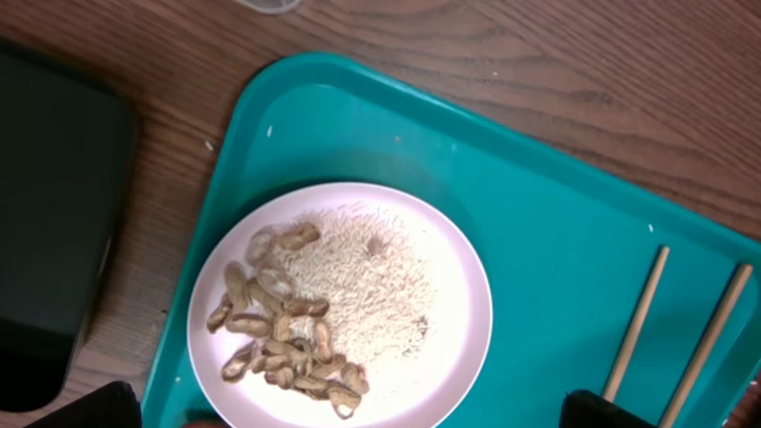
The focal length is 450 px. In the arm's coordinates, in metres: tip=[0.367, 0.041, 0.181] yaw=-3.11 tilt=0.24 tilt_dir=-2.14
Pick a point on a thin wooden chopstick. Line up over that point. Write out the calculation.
Thin wooden chopstick: at (742, 274)
Going straight down, the gripper lands at: (307, 229)
Offset right in the picture ≈ 0.309 m
Offset up in the picture ≈ -0.039 m
Picture right, in the arm's axes = (cos(yaw), sin(yaw)) = (cos(-3.11), sin(-3.11)) = (-1.000, -0.032)
Picture up, in the arm's axes = (-sin(yaw), cos(yaw)) = (0.032, -1.000)
Move = offset right · picture right + offset up · picture up = 0.309 · (-1.000, -0.032) + (-0.039) · (0.032, -1.000) = (-0.310, 0.029) m
Goal = tip + move = (0.367, 0.041) + (-0.310, 0.029) = (0.057, 0.070) m
Distance to move = √((-0.310)² + 0.029²) = 0.311 m
Already lined up (within 0.02 m)? 0.311 ≥ 0.02, so no
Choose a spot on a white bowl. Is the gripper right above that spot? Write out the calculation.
White bowl: at (289, 424)
Going straight down, the gripper lands at: (307, 229)
Offset right in the picture ≈ -0.014 m
Offset up in the picture ≈ -0.133 m
Picture right, in the arm's axes = (cos(yaw), sin(yaw)) = (cos(-3.11), sin(-3.11)) = (-1.000, -0.032)
Picture up, in the arm's axes = (-sin(yaw), cos(yaw)) = (0.032, -1.000)
Move = offset right · picture right + offset up · picture up = -0.014 · (-1.000, -0.032) + (-0.133) · (0.032, -1.000) = (0.010, 0.133) m
Goal = tip + move = (0.367, 0.041) + (0.010, 0.133) = (0.377, 0.174) m
Distance to move = √(0.010² + 0.133²) = 0.133 m
Lined up (within 0.02 m)? 0.133 ≥ 0.02, so no
